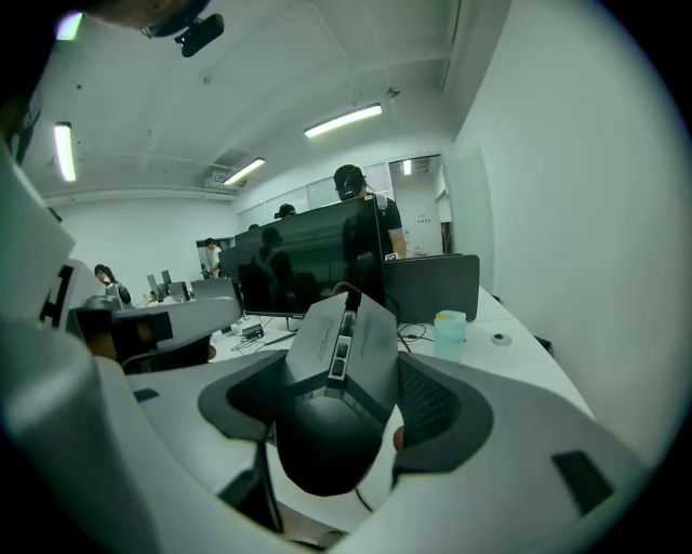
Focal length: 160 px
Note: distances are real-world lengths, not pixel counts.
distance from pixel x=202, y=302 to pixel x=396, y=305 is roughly 0.553 m
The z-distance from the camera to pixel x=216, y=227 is 3.417 m.
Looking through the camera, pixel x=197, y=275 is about 3.075 m away.
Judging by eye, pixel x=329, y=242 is 0.485 m from the camera.
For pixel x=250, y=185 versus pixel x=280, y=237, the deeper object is pixel x=250, y=185.
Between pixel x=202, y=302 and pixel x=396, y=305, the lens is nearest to pixel x=202, y=302.
